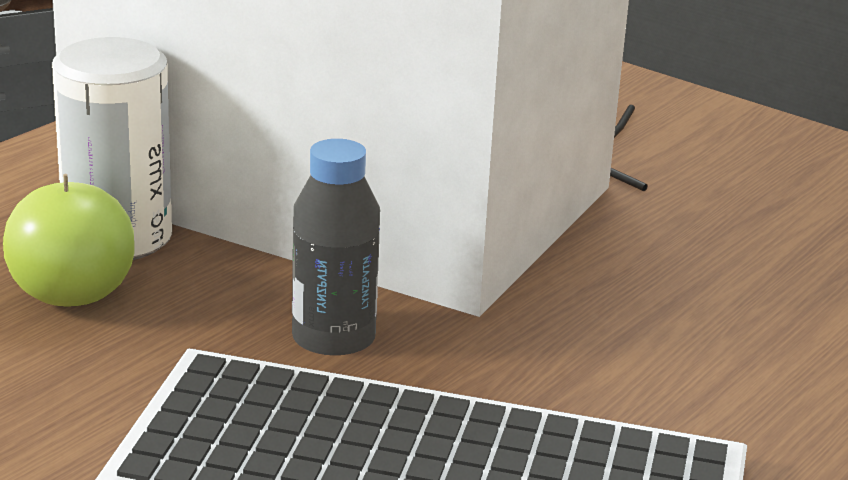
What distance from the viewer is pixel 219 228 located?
1.052 metres

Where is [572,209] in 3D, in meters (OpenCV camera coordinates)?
(0.095, -0.020, 1.088)

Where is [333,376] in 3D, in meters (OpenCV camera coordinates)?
(-0.048, 0.072, 0.897)

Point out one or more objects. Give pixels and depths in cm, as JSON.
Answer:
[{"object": "can", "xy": [118, 129], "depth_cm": 97.9}]

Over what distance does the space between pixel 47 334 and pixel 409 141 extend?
0.230 meters

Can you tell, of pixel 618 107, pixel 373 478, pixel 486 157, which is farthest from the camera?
pixel 618 107

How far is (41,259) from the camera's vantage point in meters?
0.936

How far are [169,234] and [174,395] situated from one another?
194 millimetres

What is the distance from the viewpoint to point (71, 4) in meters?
1.035

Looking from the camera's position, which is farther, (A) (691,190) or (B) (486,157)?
(A) (691,190)

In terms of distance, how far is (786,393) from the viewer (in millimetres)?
928

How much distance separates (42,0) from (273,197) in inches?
69.10

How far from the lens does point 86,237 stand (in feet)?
3.076

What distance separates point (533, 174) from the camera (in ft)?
3.300

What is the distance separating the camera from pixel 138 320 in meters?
0.965

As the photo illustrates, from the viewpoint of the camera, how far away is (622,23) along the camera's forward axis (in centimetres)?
108.2

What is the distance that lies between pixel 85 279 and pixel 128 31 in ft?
0.551

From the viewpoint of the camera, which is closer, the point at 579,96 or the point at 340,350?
the point at 340,350
